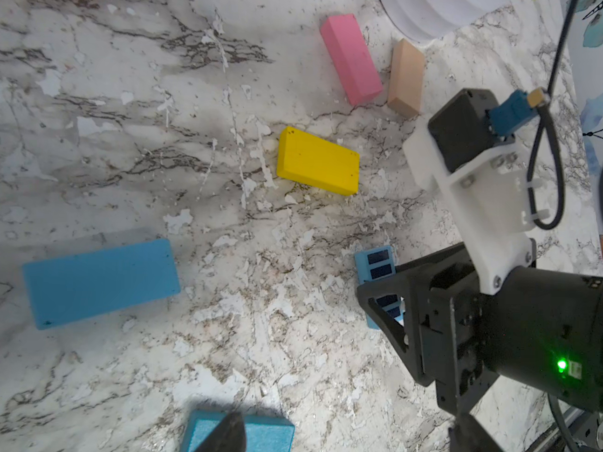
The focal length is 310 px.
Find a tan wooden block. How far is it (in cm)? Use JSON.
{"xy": [408, 60], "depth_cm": 29.4}
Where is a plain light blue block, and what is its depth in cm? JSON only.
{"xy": [82, 285], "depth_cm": 14.9}
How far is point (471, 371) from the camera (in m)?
0.156
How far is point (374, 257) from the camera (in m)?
0.241
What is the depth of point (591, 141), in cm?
60.0
